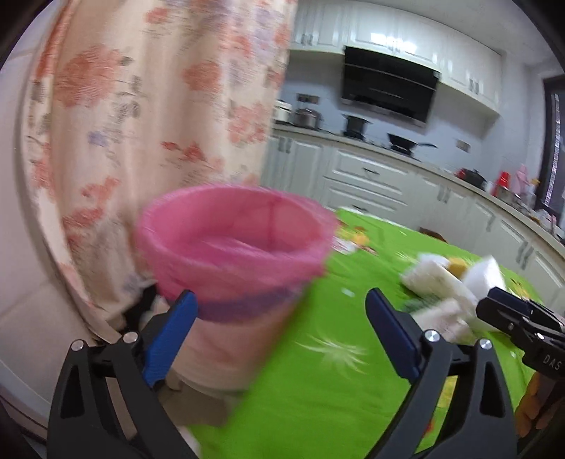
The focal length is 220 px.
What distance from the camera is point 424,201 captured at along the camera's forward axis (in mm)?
1495

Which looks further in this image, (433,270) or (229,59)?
(229,59)

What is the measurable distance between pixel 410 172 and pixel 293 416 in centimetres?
179.6

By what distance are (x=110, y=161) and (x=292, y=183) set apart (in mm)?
1740

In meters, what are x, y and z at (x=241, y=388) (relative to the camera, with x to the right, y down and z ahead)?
(-0.060, 0.234, 0.263)

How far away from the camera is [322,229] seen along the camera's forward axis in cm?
26.3

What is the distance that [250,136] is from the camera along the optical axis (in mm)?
581

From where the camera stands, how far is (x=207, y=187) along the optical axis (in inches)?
13.87

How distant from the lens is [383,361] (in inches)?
7.43

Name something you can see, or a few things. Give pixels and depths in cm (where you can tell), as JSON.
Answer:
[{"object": "pink plastic bag", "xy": [233, 244]}, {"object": "bright green printed cloth", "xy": [318, 381], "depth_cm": 16.7}, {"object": "cream floral curtain", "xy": [141, 106], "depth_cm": 25.9}]

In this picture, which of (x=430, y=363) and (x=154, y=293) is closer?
(x=430, y=363)

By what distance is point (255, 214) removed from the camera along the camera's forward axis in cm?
38.8

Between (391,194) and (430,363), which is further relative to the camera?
(391,194)

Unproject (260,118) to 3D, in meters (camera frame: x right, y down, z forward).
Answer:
(-0.064, -0.343, 0.591)

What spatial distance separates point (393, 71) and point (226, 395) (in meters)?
2.293

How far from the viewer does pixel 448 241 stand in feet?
4.938

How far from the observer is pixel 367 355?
0.643ft

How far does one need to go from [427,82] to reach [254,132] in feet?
6.088
